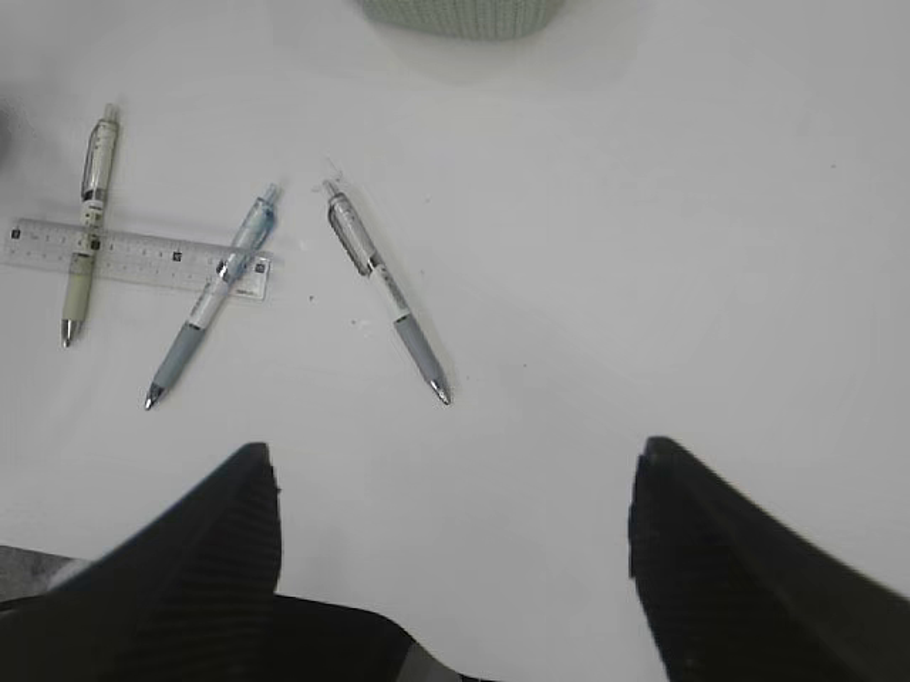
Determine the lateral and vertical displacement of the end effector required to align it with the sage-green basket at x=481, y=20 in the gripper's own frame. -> Adjust 0.9in to the right and 2.4in up.
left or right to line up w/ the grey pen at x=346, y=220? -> It's left for the grey pen at x=346, y=220.
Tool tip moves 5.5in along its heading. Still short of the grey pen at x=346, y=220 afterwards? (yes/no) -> yes
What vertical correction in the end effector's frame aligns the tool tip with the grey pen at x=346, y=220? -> Go 1.8in down.
